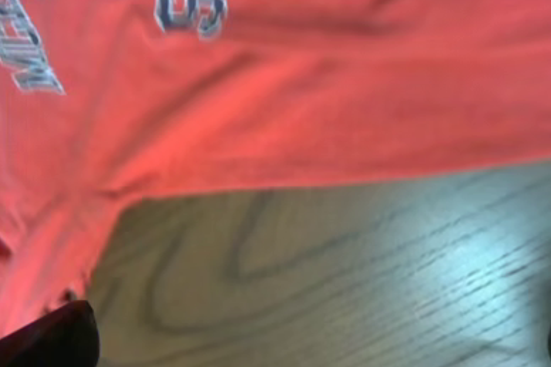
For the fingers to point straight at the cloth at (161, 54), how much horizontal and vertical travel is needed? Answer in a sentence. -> The in-plane displacement between the gripper axis and the cloth at (161, 54) amounts to 4 inches left and 1 inch up.
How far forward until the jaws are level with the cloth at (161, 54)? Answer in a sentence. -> Along the tool axis, the cloth at (161, 54) sits beyond the tool tip by 9 inches.
